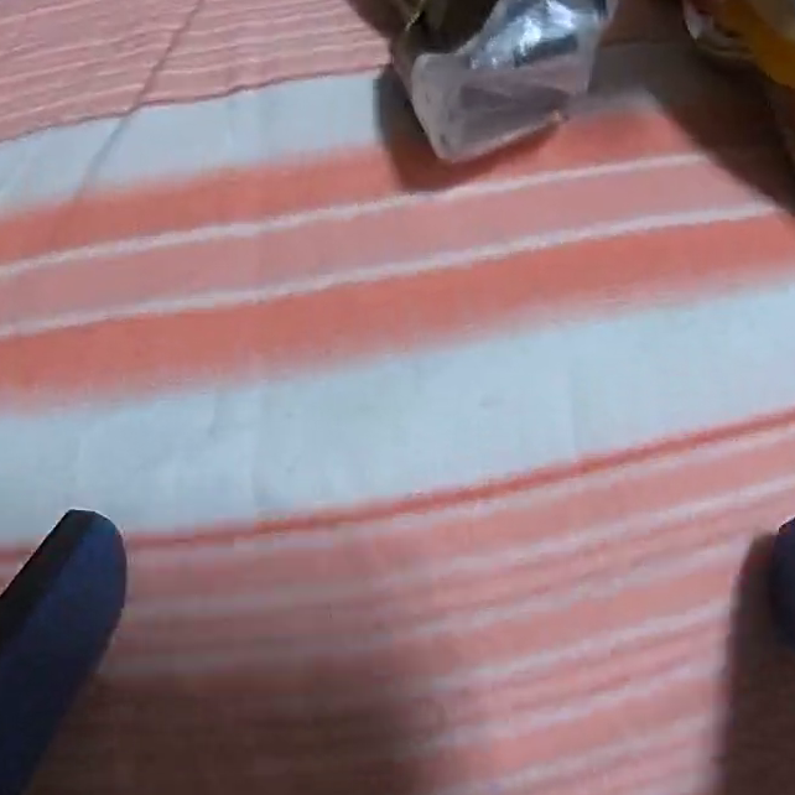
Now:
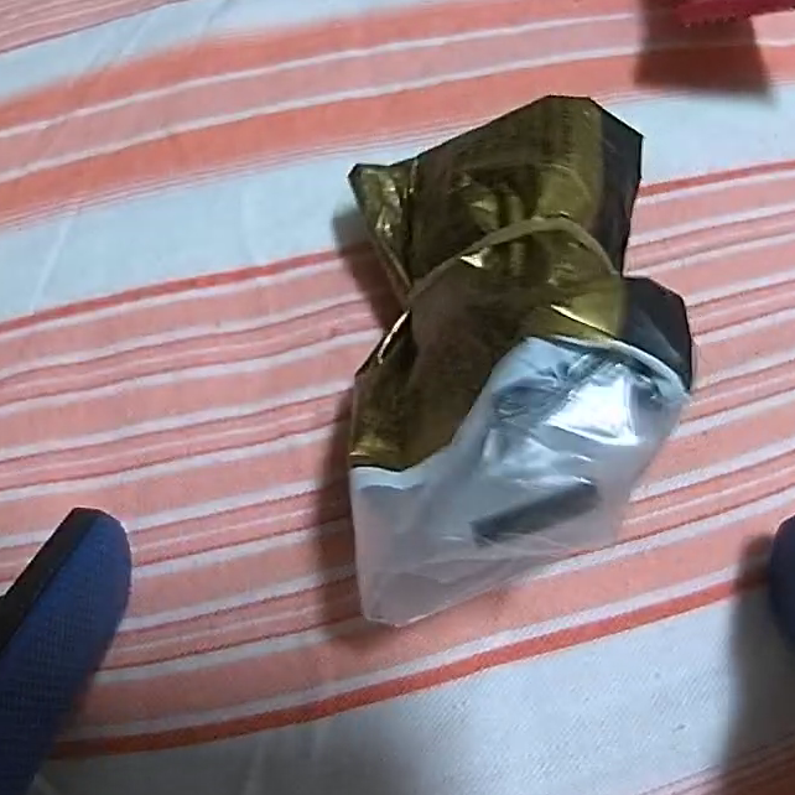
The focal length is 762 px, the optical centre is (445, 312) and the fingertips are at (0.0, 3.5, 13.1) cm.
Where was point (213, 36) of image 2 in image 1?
[98, 179]
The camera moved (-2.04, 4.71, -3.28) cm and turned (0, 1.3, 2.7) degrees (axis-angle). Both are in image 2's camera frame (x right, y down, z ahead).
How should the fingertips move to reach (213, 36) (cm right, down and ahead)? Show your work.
In image 1: (98, 179)
Lens distortion: too large to triangulate
Depth by eye ≈ 18.0 cm
Right of the camera ≈ -5.9 cm
Down from the camera ≈ -7.1 cm
Offset = (right, down, depth) − fingertips = (-5.9, -7.1, 18.0) − (0.0, 3.5, 13.1) = (-5.9, -10.6, 4.9) cm
If I closed now, would that point be between the fingertips? no
